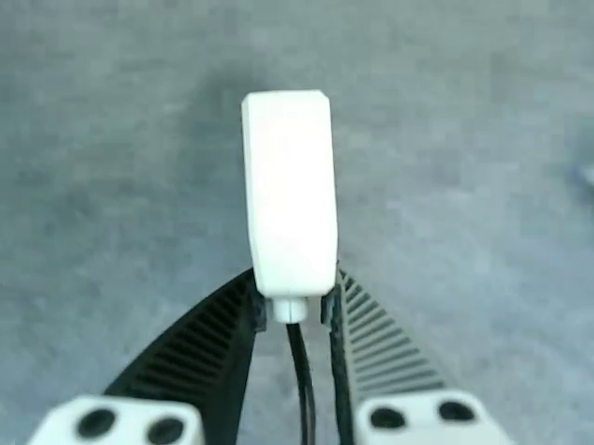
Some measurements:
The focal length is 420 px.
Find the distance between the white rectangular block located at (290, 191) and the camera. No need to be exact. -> roughly 10 centimetres
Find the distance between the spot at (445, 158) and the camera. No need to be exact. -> roughly 12 centimetres
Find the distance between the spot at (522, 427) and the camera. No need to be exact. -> roughly 15 centimetres
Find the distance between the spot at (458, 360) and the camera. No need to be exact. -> roughly 15 centimetres
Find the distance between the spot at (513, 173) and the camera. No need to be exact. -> roughly 12 centimetres
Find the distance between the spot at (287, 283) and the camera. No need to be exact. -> roughly 11 centimetres
